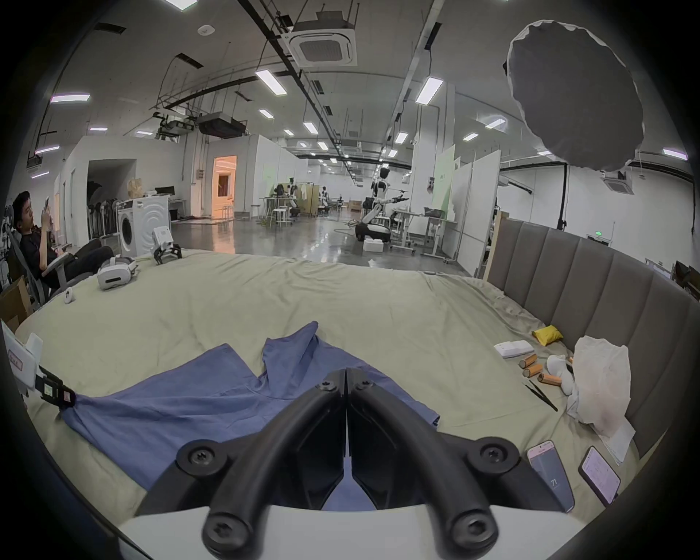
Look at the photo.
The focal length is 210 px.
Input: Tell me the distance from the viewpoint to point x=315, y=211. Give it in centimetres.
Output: 663.7
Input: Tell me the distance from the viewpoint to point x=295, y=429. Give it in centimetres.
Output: 5.8
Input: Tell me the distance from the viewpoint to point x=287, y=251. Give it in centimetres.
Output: 310.0
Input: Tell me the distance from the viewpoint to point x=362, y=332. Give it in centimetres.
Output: 47.6
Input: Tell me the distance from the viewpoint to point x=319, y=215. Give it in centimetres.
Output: 666.9
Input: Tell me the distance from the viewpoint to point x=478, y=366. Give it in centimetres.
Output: 37.5
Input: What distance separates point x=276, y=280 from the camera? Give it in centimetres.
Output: 69.7
